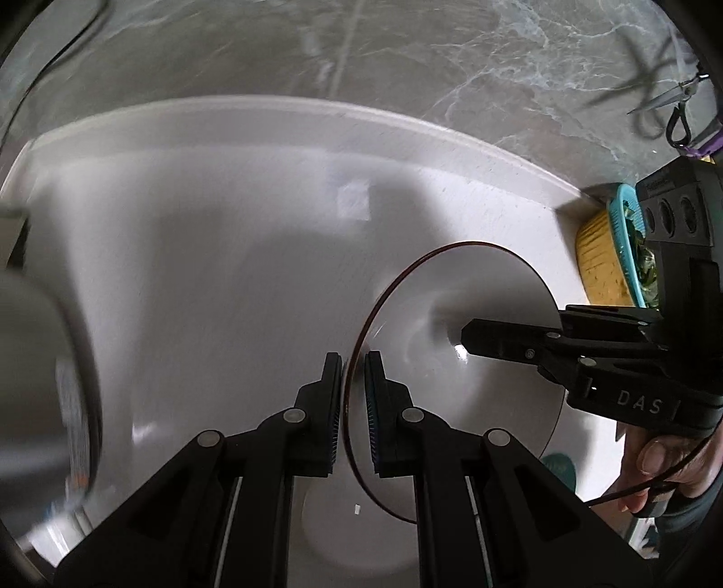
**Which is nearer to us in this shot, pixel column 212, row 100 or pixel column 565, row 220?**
Pixel column 212, row 100.

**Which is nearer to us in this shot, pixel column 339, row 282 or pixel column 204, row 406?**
Pixel column 204, row 406.

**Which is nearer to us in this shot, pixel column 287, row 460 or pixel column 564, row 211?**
Pixel column 287, row 460.

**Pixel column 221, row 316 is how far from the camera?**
About 0.264 meters.

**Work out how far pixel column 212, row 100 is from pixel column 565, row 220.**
About 0.715 meters.

